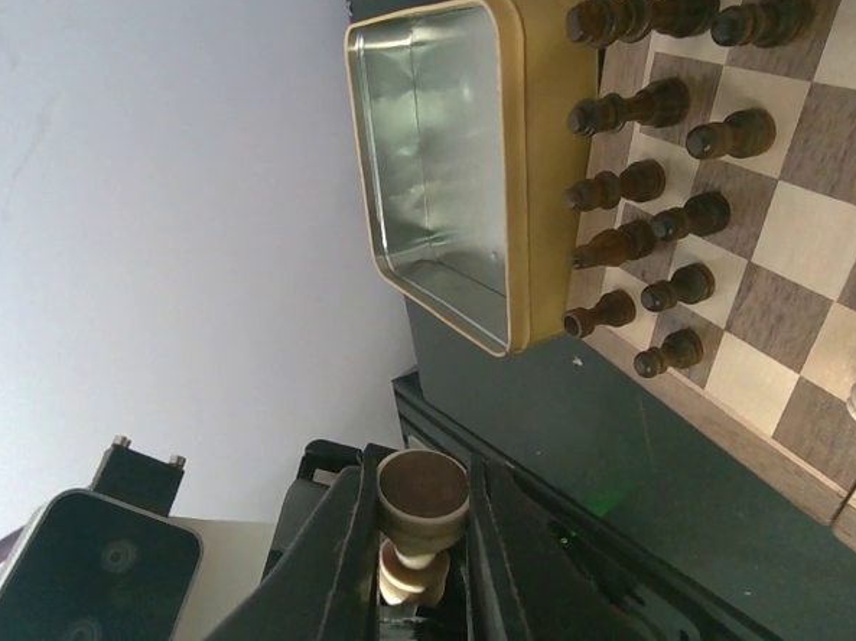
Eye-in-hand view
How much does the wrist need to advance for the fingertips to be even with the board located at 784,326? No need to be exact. The fingertips would draw level with the board located at 784,326 after a forward move of 10 centimeters.
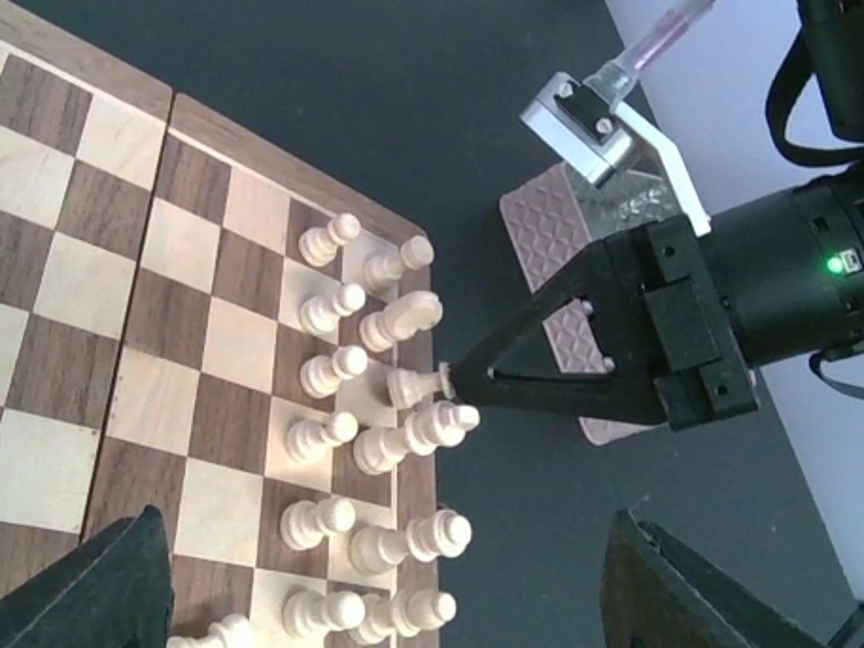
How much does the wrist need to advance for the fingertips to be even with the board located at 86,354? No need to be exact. The fingertips would draw level with the board located at 86,354 after a forward move of 13 centimeters.
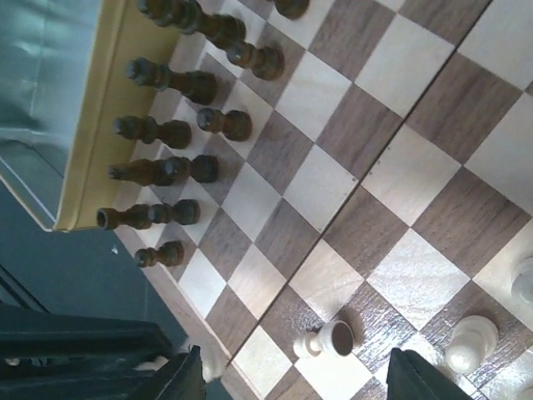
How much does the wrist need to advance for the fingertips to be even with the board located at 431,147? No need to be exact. The fingertips would draw level with the board located at 431,147 after a forward move of 8 centimeters.
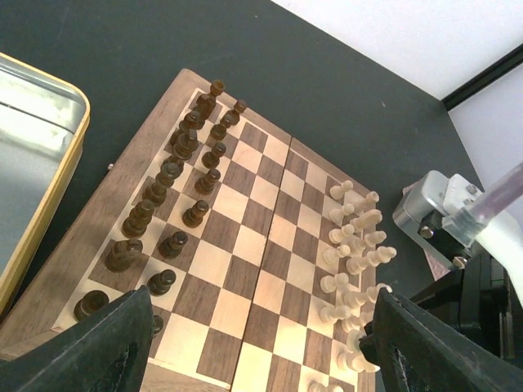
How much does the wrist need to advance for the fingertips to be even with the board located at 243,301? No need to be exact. The fingertips would draw level with the board located at 243,301 after a forward move of 12 centimeters.
